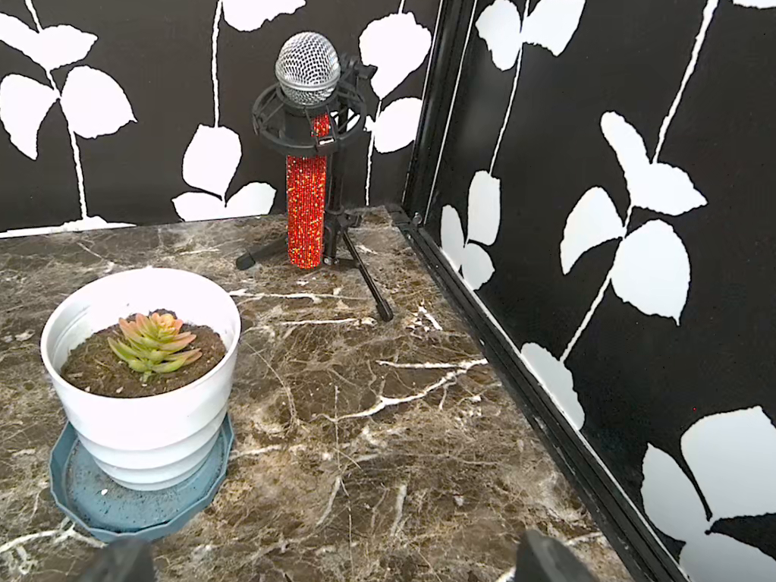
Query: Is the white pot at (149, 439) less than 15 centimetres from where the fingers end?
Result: no
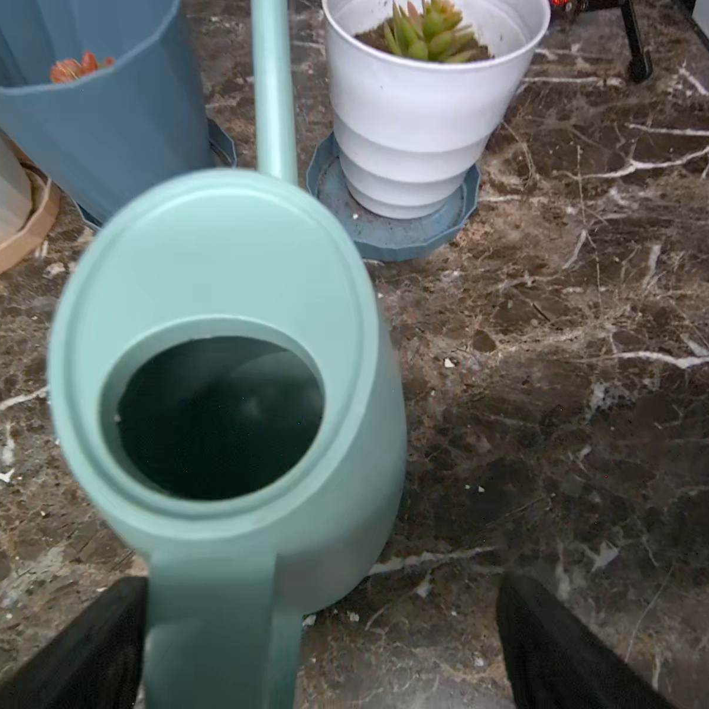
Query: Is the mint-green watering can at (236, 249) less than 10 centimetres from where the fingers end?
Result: yes
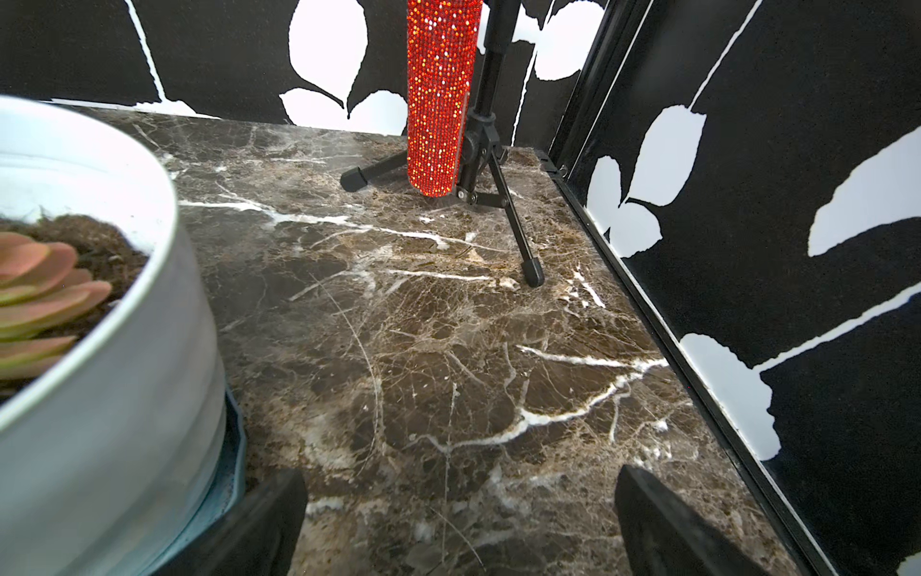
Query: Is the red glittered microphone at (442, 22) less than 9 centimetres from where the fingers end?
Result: no
